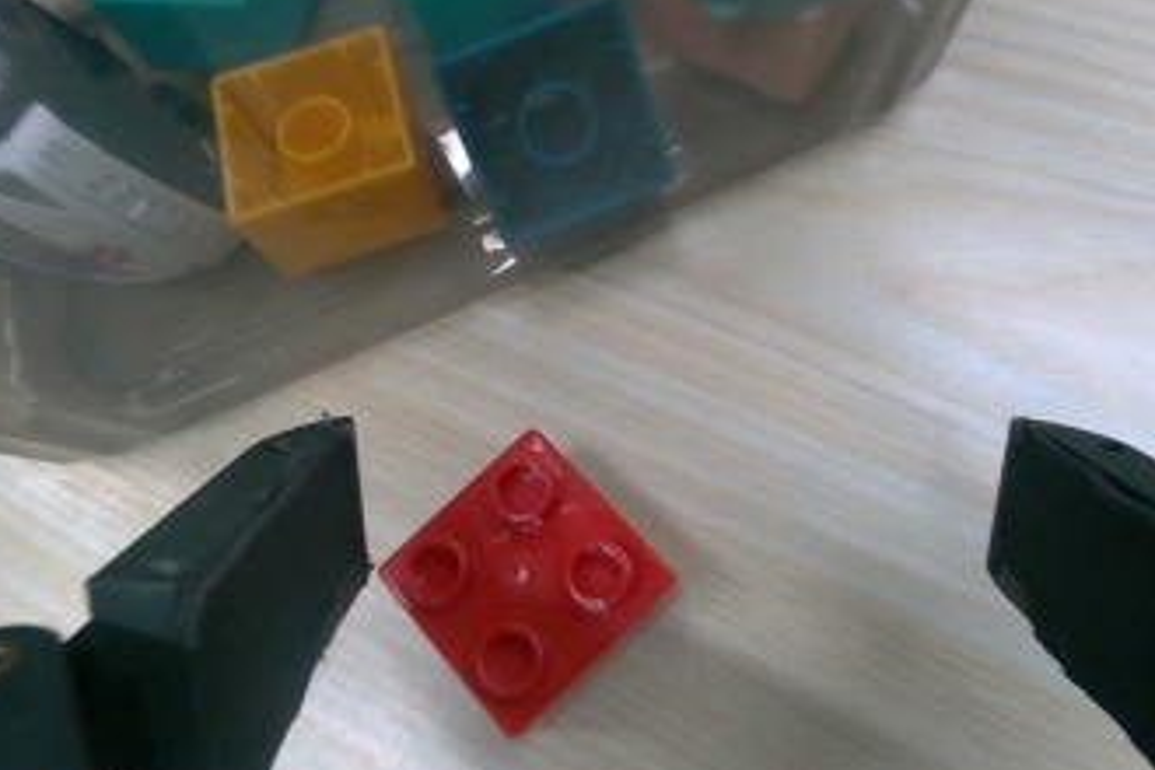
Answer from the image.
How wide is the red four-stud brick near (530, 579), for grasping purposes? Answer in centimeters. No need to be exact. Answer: 3 cm
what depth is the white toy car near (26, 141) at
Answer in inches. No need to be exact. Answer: 4 in
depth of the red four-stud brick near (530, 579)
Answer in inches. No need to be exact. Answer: 4 in
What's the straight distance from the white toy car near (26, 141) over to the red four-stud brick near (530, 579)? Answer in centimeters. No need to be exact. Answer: 10 cm
